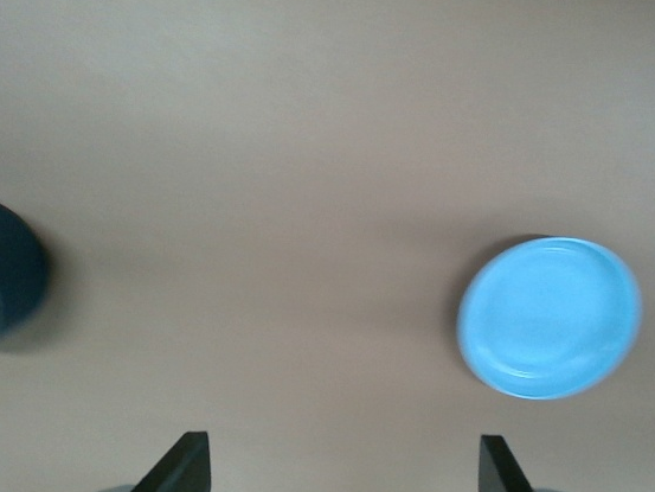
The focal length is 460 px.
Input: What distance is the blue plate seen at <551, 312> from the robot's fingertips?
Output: 420 mm
